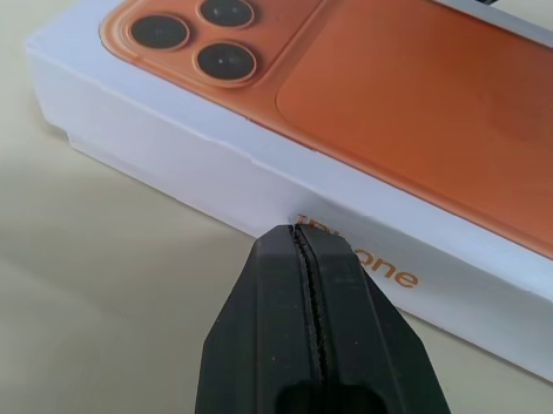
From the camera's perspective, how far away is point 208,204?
0.375 feet

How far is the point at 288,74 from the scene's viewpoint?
106 mm

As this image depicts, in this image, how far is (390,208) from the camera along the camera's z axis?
0.296 feet

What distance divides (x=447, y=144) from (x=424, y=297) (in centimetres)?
3.4

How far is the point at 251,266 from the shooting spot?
7.9cm

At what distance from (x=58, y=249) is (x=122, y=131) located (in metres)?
0.033

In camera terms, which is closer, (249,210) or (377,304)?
(377,304)

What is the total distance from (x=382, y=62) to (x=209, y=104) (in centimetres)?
4.5

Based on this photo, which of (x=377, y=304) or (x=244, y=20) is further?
(x=244, y=20)

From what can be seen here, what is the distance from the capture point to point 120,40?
10.6 centimetres

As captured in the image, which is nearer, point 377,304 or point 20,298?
point 377,304

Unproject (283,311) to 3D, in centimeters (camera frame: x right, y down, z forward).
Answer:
(0.1, 1.5, 6.5)

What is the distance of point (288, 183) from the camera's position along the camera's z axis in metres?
0.092

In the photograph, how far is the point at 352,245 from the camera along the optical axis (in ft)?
0.324

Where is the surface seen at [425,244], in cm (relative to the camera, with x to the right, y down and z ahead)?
(2.8, 0.7, 8.8)

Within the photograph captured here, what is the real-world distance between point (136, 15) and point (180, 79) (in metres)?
0.024

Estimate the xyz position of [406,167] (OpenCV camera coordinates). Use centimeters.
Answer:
(2.6, -0.8, 9.6)

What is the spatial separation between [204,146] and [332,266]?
3.9cm

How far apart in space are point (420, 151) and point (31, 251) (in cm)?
9.3

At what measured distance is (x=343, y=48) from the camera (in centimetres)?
11.5

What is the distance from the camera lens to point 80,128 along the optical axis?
113mm
